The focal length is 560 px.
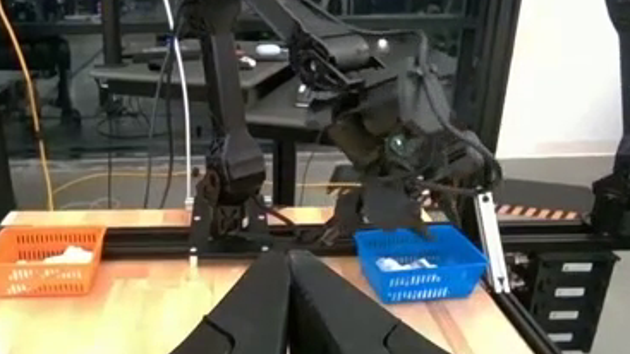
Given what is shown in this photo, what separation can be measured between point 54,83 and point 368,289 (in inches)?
115.98

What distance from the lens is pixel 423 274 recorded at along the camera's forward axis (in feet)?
2.437

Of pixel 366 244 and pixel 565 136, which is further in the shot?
pixel 565 136

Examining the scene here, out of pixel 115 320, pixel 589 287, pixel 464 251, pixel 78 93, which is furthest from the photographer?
pixel 78 93

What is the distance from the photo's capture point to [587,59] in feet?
10.905

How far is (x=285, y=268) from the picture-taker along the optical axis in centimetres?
9.5

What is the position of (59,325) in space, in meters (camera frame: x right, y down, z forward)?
(-0.319, 0.186, 0.654)

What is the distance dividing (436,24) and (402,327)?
11.841ft

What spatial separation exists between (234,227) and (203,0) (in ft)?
1.086

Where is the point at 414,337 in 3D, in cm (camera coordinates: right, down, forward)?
(1.2, 2.0, 7.2)

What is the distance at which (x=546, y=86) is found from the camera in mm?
3363

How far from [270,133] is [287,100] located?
194 millimetres

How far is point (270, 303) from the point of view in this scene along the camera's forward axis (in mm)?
79

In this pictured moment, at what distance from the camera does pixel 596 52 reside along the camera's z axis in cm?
331.0

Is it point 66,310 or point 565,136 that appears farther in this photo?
point 565,136

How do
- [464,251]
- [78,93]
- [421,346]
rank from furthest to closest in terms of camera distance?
[78,93], [464,251], [421,346]

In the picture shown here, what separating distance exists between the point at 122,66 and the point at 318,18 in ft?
3.210

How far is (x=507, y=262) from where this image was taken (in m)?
0.874

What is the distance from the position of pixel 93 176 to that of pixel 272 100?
1910 mm

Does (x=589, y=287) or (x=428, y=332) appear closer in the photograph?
(x=428, y=332)

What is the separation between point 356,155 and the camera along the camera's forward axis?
2.090ft

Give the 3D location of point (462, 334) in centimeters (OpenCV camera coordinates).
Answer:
(17.5, 19.0, 70.2)

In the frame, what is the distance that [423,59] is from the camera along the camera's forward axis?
1.912 feet
